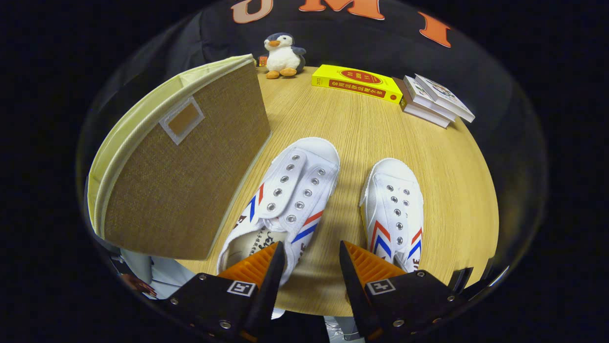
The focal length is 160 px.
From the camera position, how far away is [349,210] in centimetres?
20.7

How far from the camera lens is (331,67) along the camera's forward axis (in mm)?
450

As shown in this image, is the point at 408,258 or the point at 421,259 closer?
the point at 408,258

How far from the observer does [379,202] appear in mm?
157

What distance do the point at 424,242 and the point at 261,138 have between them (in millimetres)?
322

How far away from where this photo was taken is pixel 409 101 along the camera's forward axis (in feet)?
1.092

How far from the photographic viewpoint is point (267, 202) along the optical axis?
0.507ft

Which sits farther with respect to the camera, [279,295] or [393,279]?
[279,295]

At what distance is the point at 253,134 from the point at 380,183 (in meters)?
0.191

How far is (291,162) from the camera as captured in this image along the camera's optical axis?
0.183 m

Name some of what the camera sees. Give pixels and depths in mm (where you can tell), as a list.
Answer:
- small plush penguin [284,55]
- black cloth wall [482,60]
- light wood-grain tabletop [364,139]: 286 mm
- yellow book [358,83]: 373 mm

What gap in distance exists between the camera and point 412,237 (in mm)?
130

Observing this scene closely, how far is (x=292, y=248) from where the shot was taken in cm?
13.3

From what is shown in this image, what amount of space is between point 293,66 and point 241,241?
56.9 cm

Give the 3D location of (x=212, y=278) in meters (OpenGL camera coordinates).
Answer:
(-0.055, -0.069, -0.061)

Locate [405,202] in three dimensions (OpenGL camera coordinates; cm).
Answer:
(11.8, -4.1, -16.0)

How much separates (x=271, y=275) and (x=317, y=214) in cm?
8.8

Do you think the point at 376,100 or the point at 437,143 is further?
the point at 376,100
